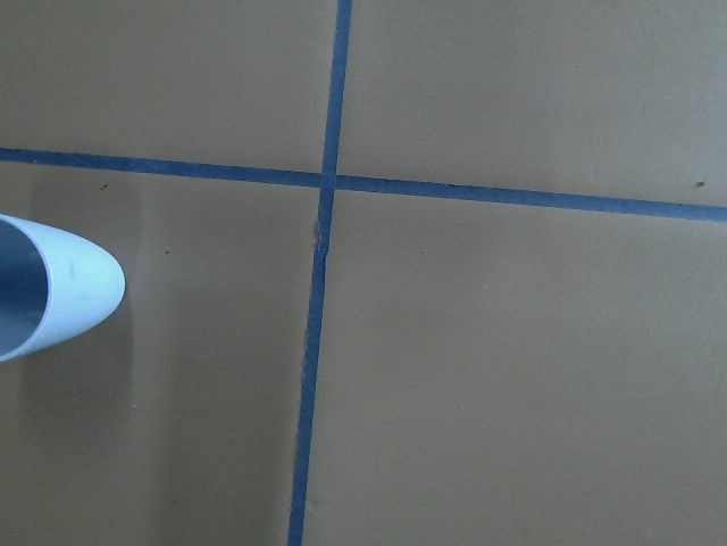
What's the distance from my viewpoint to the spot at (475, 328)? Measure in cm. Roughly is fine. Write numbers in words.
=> Thirty-seven centimetres.
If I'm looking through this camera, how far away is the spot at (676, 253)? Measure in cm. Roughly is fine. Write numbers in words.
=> Thirty-seven centimetres.
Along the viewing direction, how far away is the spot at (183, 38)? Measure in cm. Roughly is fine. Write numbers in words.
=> Thirty-eight centimetres.
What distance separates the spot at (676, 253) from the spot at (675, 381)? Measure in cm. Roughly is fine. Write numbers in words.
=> Nine centimetres.
